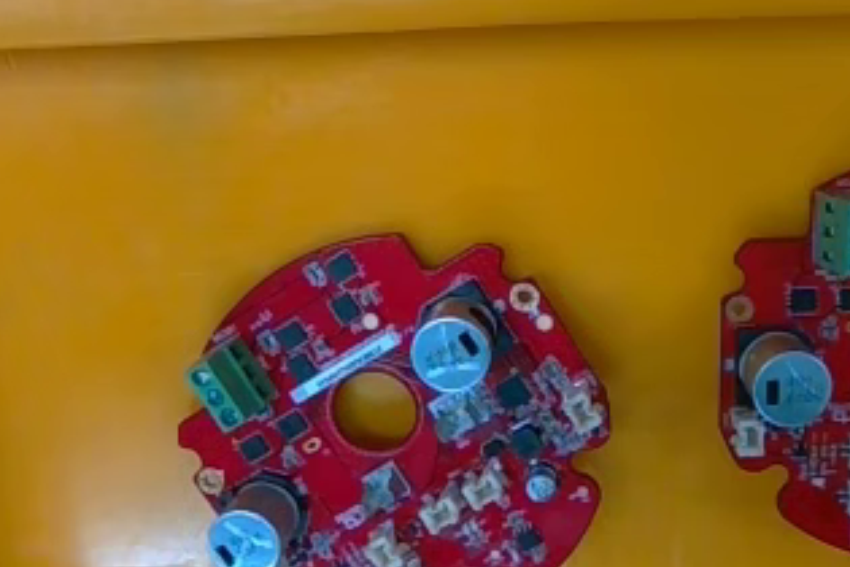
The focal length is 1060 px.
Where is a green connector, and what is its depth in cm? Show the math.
Location: (230, 384)
Edge pixels: (212, 351), (252, 418)
Size in the image = √((252 - 212)² + (418 - 351)²) = 78 px
Actual size ≈ 1.6 cm
Depth = focal length × actual size / size in the image = 1060 × 1.6 / 78 = 21.7 cm
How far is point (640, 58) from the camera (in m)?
0.21
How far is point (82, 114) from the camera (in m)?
0.22
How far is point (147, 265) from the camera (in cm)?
22.9
